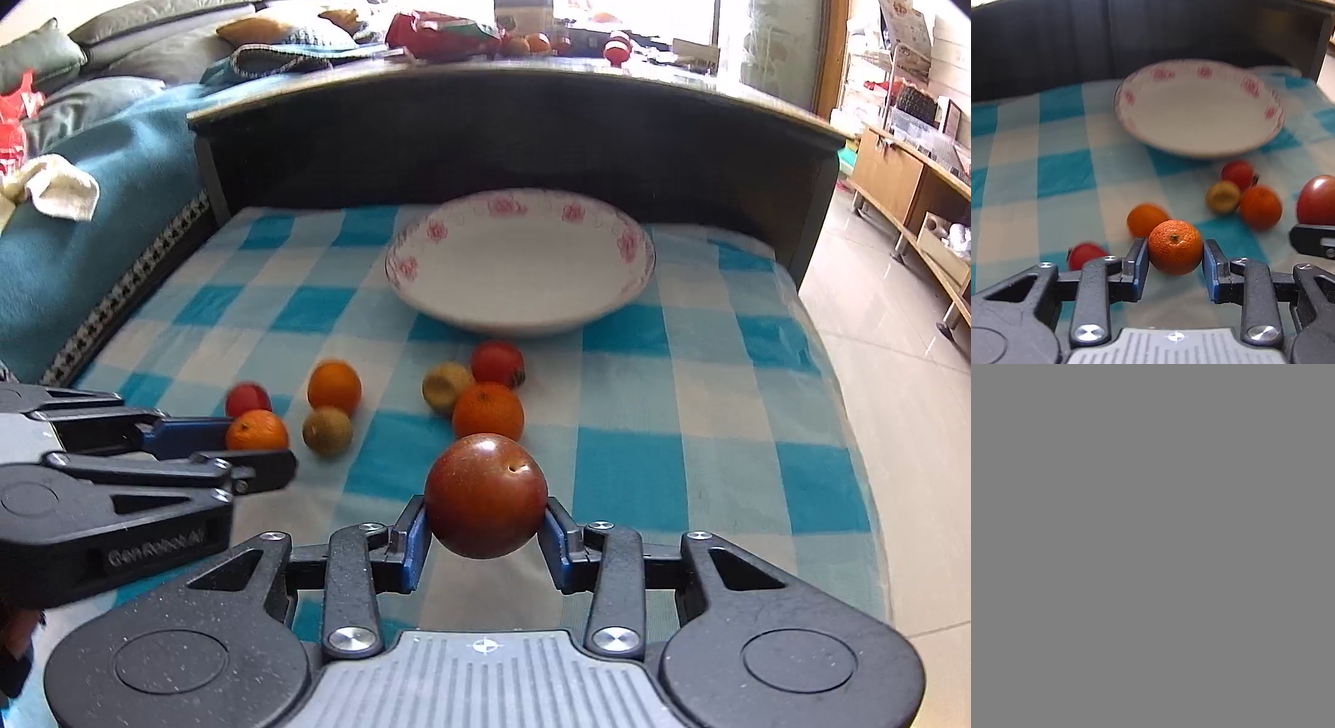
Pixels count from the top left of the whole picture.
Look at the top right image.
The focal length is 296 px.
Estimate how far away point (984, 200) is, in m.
0.23
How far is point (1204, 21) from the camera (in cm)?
33.5
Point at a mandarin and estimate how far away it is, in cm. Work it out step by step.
Pixel: (1175, 247)
Edges: (1175, 219), (1175, 276)
Size in the image = 276 - 219 = 57 px
Physical size ~ 2.7 cm
Depth = focal length * physical size / size in the image = 296 * 2.7 / 57 = 14.0 cm
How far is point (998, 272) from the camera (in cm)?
18.2
